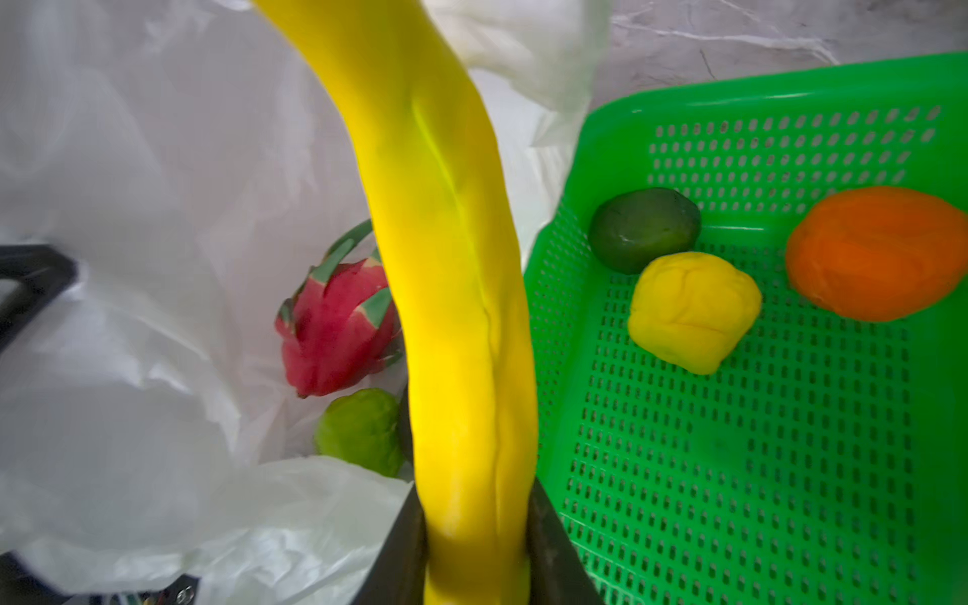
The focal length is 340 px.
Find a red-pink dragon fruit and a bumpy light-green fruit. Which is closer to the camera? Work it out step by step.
Red-pink dragon fruit: pixel (336, 324), depth ≈ 28.5 cm
Bumpy light-green fruit: pixel (361, 432), depth ≈ 25.5 cm
Compare the depths: 25.5 < 28.5
Answer: bumpy light-green fruit
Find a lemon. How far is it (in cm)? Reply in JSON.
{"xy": [693, 309], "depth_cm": 19.5}
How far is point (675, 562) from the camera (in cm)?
20.2
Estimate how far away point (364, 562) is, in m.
0.16
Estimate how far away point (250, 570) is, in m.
0.15
